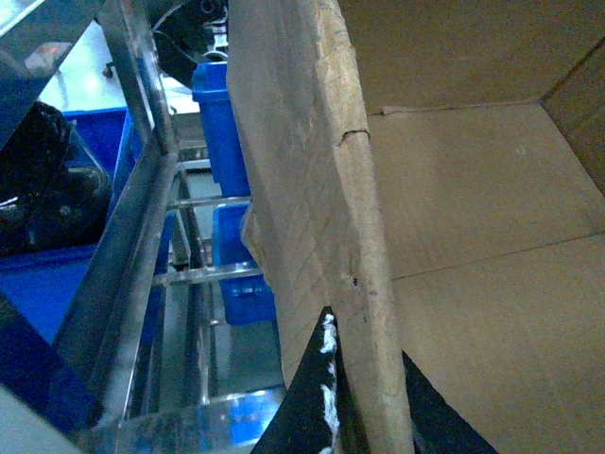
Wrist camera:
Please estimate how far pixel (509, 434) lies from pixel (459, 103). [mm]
About 277 millimeters.
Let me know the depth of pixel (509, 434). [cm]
About 23.2 centimeters.
